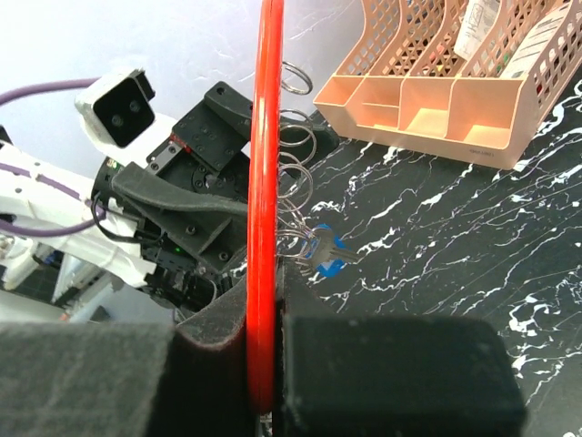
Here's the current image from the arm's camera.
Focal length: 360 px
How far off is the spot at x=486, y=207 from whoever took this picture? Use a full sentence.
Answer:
The spot at x=486, y=207 appears at a camera distance of 438 millimeters.
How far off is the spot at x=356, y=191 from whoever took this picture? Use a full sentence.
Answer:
The spot at x=356, y=191 appears at a camera distance of 581 millimeters.
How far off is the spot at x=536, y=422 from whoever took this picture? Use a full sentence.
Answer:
The spot at x=536, y=422 appears at a camera distance of 309 millimeters.
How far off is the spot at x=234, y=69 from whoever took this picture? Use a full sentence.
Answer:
The spot at x=234, y=69 appears at a camera distance of 703 millimeters.
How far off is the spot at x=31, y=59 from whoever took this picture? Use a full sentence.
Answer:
The spot at x=31, y=59 appears at a camera distance of 592 millimeters.
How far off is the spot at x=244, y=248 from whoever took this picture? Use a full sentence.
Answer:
The spot at x=244, y=248 appears at a camera distance of 246 millimeters.
